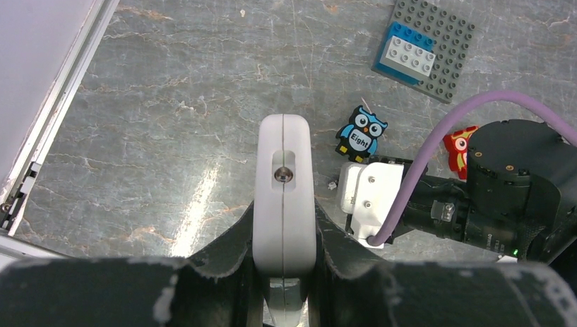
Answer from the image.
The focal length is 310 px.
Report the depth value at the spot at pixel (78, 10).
37.7 centimetres
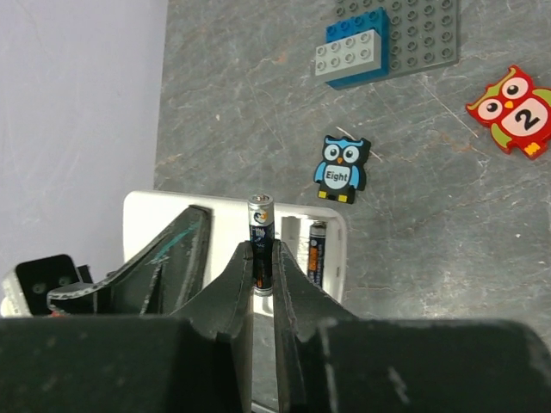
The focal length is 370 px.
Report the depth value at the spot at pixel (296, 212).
16.8 centimetres
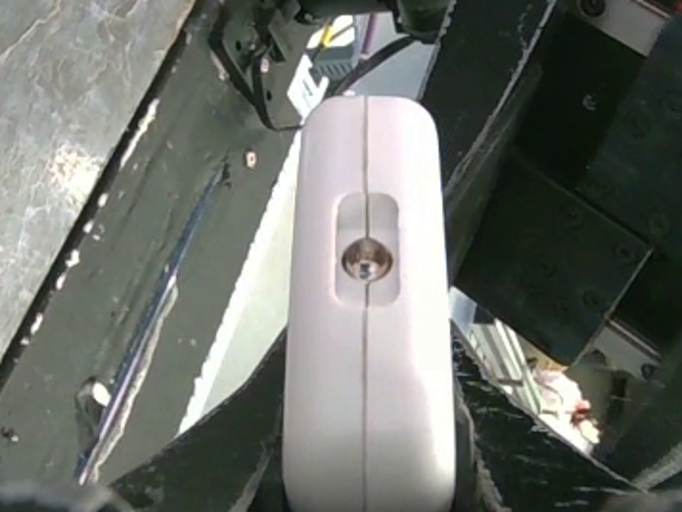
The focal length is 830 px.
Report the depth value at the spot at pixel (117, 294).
39.7 centimetres
